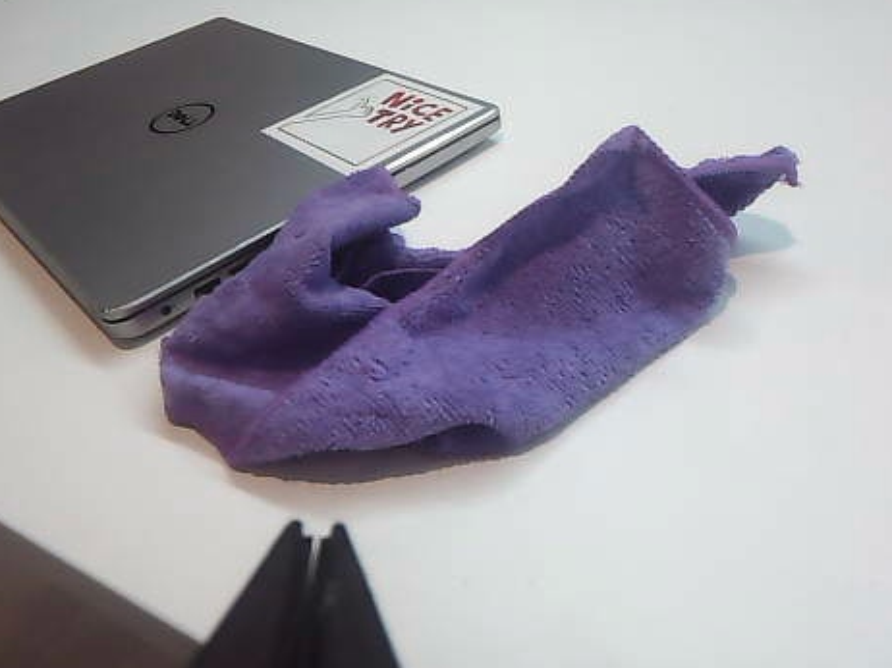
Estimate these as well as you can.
(1) Which is nearer to bumping into the bottom border of the picture: the purple rag or the laptop?
A. the laptop
B. the purple rag
Solution: B. the purple rag
(2) Pushing a blind up over this picture from the bottom, which disappears first: the purple rag or the laptop?
A. the laptop
B. the purple rag
Solution: B. the purple rag
(3) If things can only be pushed leftward in the camera's view, which of the purple rag or the laptop should be pushed to widen the gap between them?
A. the purple rag
B. the laptop
Solution: B. the laptop
(4) If the camera had to face the laptop squarely, which way would it rotate, right or left?
A. right
B. left
Solution: B. left
(5) Does `assert z(the laptop) <= z(the purple rag)` pass, with z the distance along the camera's optical axis?
A. no
B. yes
Solution: A. no
(6) In a re-render with exponential distance fog, which would show stronger contrast, the laptop or the purple rag?
A. the laptop
B. the purple rag
Solution: B. the purple rag
